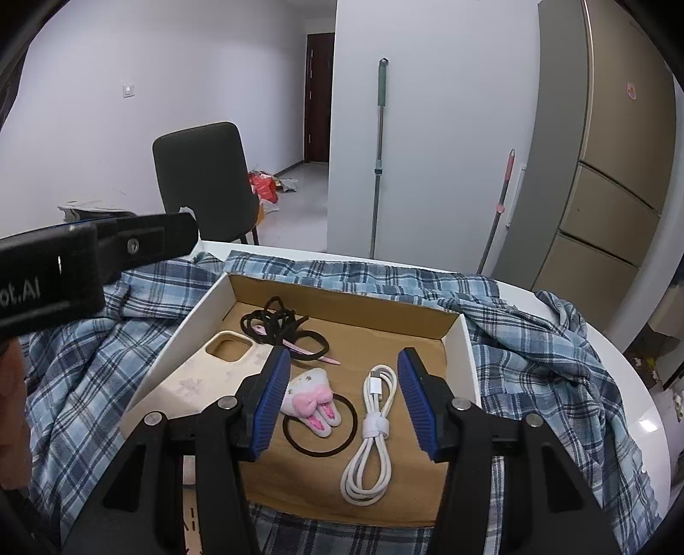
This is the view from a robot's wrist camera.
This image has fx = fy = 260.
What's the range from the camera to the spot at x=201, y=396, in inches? It's about 6.1 inches away.
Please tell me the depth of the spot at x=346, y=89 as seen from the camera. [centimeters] I'd say 95.8 centimeters.
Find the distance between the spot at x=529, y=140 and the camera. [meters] Looks like 0.831 meters.
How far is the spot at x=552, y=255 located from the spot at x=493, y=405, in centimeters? 80.1 centimeters
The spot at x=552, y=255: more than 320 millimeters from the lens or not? yes
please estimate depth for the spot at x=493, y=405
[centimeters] Roughly 18.7 centimeters from the viewpoint.
